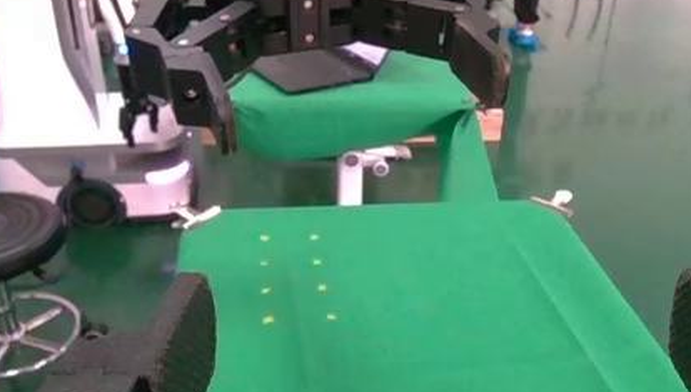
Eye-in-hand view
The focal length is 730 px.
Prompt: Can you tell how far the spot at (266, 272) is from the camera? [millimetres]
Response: It's roughly 895 mm from the lens.

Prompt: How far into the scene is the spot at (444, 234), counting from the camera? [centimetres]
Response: Maybe 95.4 cm.

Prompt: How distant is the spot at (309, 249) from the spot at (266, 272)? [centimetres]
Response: 7.1 cm

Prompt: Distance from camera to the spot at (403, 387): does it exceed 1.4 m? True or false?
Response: False

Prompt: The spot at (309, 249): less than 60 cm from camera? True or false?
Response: False

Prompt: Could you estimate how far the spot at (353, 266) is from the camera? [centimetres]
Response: It's about 89.7 cm away.

